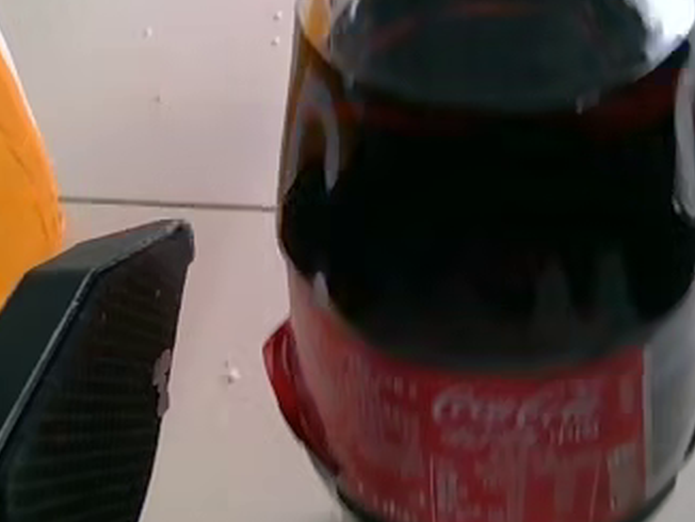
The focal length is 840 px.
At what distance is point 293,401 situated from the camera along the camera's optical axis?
4.12 inches

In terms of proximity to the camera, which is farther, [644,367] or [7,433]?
[644,367]

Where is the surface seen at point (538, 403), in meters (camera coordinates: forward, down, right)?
(0.084, 0.014, 0.019)

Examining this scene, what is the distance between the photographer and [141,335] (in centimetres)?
8.4

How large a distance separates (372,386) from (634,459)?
0.108 feet

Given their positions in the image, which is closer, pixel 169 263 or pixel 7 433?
pixel 7 433

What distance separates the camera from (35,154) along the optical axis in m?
0.219

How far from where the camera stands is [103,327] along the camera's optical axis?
2.94 inches

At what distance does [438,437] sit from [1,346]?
0.145 ft

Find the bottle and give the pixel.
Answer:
(506, 312)

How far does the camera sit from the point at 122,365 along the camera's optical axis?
7.9 centimetres

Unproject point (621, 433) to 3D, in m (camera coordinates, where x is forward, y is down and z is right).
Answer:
(0.093, 0.019, 0.030)

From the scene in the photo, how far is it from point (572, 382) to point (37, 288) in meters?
0.051

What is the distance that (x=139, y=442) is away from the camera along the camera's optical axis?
82mm

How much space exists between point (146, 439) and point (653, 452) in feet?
0.189

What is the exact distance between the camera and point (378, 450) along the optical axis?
9.4cm

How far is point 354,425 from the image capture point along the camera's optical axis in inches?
3.68
